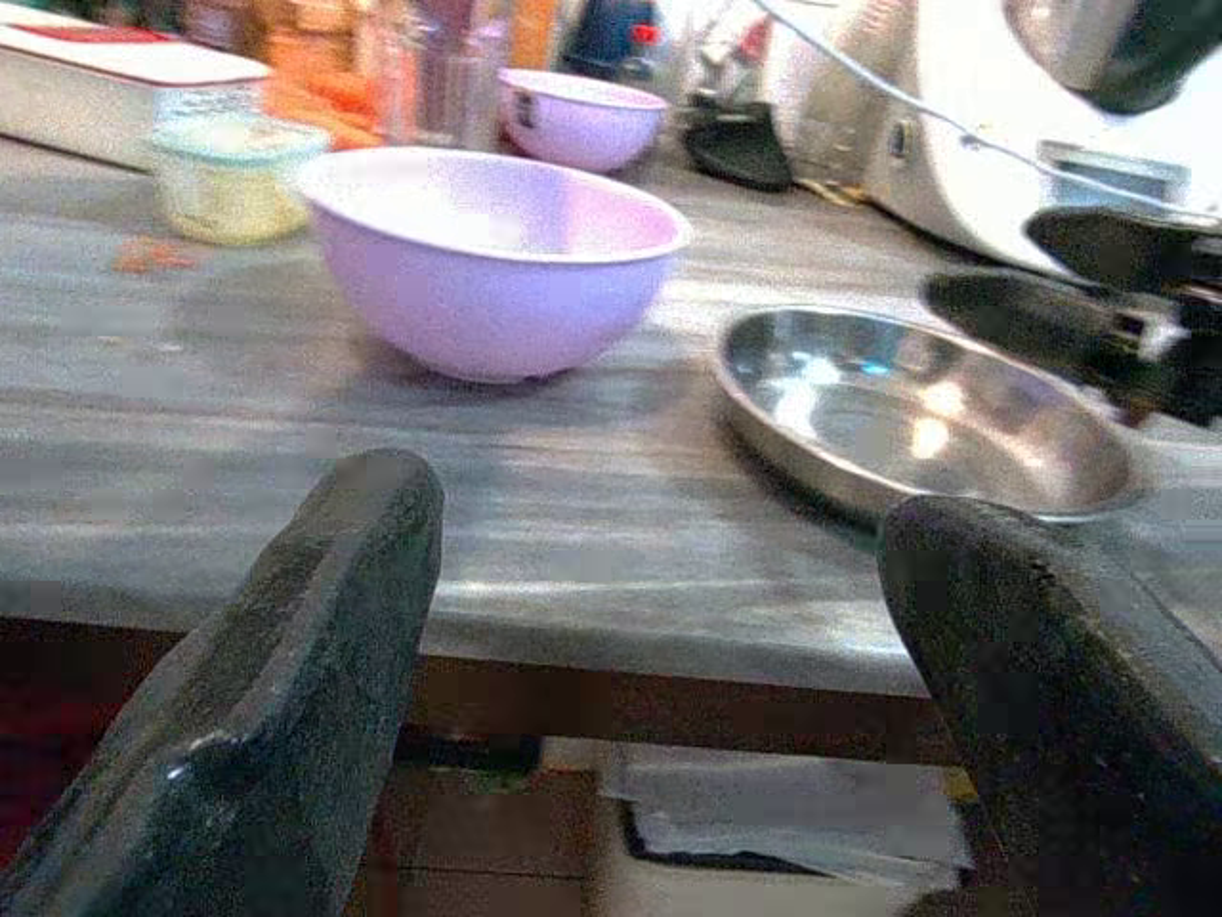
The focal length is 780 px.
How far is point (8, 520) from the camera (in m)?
0.20
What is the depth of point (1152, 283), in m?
0.26
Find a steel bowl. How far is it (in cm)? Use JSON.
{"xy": [871, 409], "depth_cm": 32.0}
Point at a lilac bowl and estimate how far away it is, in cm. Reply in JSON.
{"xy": [503, 268], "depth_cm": 24.3}
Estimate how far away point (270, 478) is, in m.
0.23
